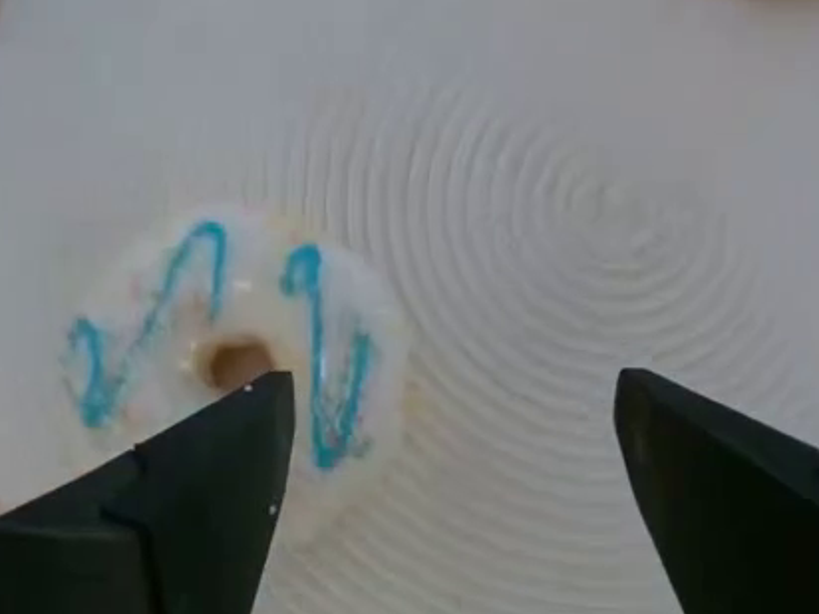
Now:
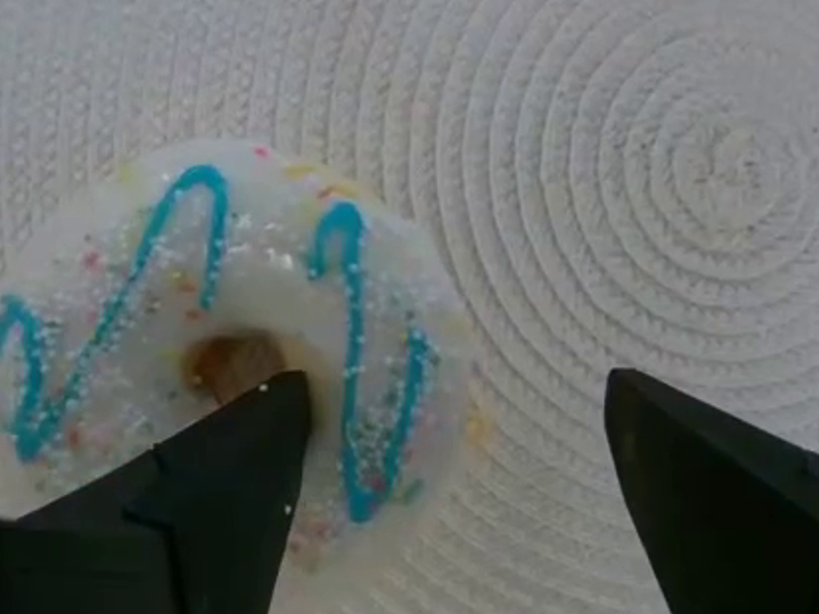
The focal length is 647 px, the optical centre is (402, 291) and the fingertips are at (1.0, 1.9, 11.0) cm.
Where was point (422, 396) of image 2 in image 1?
[367, 377]
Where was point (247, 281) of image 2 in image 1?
[240, 299]
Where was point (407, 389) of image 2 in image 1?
[356, 372]
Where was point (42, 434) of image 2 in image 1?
[102, 409]
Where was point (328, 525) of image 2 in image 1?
[303, 473]
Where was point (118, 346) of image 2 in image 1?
[153, 348]
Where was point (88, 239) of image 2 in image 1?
[132, 273]
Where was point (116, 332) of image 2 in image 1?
[151, 338]
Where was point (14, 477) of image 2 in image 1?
[83, 439]
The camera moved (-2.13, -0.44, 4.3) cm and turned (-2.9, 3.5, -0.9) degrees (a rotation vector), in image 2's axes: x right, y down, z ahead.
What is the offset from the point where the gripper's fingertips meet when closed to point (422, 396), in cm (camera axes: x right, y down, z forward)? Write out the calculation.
In image 1: (367, 377)
Lens distortion: small
Corrected for the turn = (367, 377) rotated by (2.9, -3.5, 0.9) degrees = (326, 343)
Parallax in x = 326 - 422 = -96 px
Pixels from centre = 326 - 402 = -76 px
Depth = (focal length · move right - pixels from centre · move ahead) / parallax = (647 · (-2.13) - (-76) · 4.3) / (-96) = (-1378.11 - (-326.8)) / (-96) = -1051.31 / (-96) = 11.0 cm
Right of the camera = (x - centre x) · depth / focal length = (422 - 402) · 11.0 / 647 = 0.3 cm
Down from the camera = (y - centre y) · depth / focal length = (396 - 291) · 11.0 / 647 = 1.8 cm
Offset = (right, down, depth) - fingertips = (0.3, 1.8, 11.0) - (1.0, 1.9, 11.0) = (-0.7, -0.1, 0.0) cm
Would the fingertips close on that exact spot? yes
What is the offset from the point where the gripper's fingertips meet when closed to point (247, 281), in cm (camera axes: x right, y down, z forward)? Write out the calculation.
In image 1: (240, 299)
Lens distortion: small
Corrected for the turn = (240, 299) rotated by (2.9, -3.5, 0.9) degrees = (197, 263)
Parallax in x = 197 - 247 = -50 px
Pixels from centre = 197 - 402 = -205 px
Depth = (focal length · move right - pixels from centre · move ahead) / parallax = (647 · (-2.13) - (-205) · 4.3) / (-50) = (-1378.11 - (-881.5)) / (-50) = -496.61 / (-50) = 9.9 cm
Right of the camera = (x - centre x) · depth / focal length = (247 - 402) · 9.9 / 647 = -2.4 cm
Down from the camera = (y - centre y) · depth / focal length = (281 - 291) · 9.9 / 647 = -0.2 cm
Offset = (right, down, depth) - fingertips = (-2.4, -0.2, 9.9) - (1.0, 1.9, 11.0) = (-3.4, -2.1, -1.1) cm
Would the fingertips close on that exact spot? no
